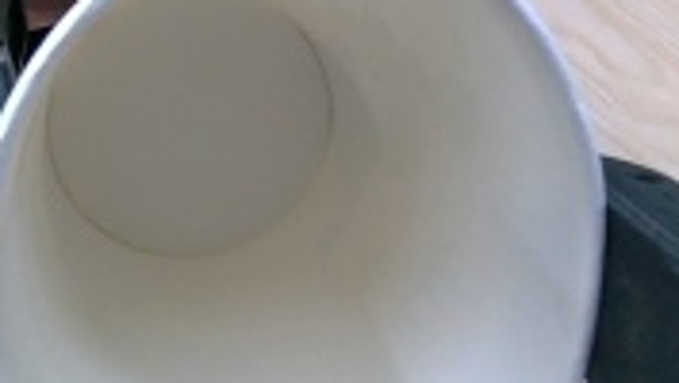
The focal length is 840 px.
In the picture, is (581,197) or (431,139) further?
(431,139)

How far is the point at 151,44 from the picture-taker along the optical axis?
0.133 meters

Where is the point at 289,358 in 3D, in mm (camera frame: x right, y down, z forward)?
(-8, 24, 122)

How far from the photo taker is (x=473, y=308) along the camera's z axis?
10.4 cm

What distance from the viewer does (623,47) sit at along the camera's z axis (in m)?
0.376

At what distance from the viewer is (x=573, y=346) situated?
93 millimetres

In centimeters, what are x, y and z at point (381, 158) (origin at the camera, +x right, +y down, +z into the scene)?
(0.6, -0.5, 13.3)

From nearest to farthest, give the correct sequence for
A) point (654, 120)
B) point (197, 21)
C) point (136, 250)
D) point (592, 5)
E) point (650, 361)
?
point (650, 361)
point (197, 21)
point (136, 250)
point (654, 120)
point (592, 5)

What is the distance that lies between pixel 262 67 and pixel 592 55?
26.9 cm

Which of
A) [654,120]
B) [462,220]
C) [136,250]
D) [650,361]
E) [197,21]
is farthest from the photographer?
[654,120]

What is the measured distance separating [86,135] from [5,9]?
3.4cm

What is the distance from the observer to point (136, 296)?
5.32 inches

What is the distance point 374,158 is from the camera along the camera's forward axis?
0.136 m

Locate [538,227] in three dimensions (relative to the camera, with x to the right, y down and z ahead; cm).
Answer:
(2.1, 0.4, 9.6)

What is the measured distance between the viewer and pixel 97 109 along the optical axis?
0.137m

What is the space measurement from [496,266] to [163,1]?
0.065 meters

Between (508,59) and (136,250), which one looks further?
(136,250)

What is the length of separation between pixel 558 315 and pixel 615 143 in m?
0.252

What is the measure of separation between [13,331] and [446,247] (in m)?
0.057

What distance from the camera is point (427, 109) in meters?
0.111

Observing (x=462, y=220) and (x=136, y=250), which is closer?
(x=462, y=220)

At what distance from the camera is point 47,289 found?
0.322ft

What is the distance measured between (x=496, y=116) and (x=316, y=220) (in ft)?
0.199
